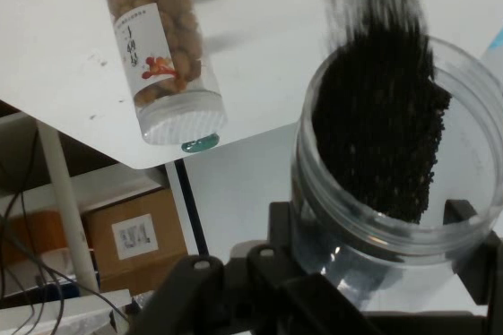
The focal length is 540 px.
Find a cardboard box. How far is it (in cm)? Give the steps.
Location: (136, 235)
Edges: (126, 202), (149, 290)
Size in pixels = sqrt((149 - 126)**2 + (290 - 202)**2) = 91 px
Real size ~ 24.1 cm
Distance from the camera = focal length * real size / size in pixels = 540 * 24.1 / 91 = 143.0 cm
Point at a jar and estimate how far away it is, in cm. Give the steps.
Location: (177, 102)
Edges: (124, 66), (201, 44)
Size in pixels = sqrt((201 - 124)**2 + (66 - 44)**2) = 80 px
Real size ~ 5.9 cm
Distance from the camera = focal length * real size / size in pixels = 540 * 5.9 / 80 = 39.8 cm
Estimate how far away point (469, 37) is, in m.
0.777
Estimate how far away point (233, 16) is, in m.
0.512
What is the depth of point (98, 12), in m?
0.443
